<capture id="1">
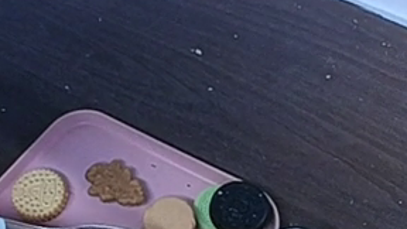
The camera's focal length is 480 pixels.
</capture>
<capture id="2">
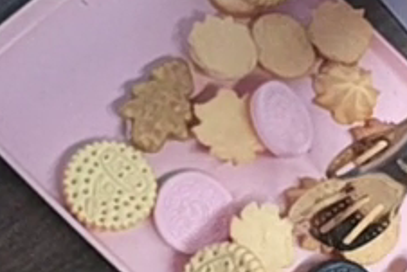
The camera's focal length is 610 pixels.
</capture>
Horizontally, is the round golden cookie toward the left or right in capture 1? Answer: Left.
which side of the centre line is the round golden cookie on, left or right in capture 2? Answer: Left.
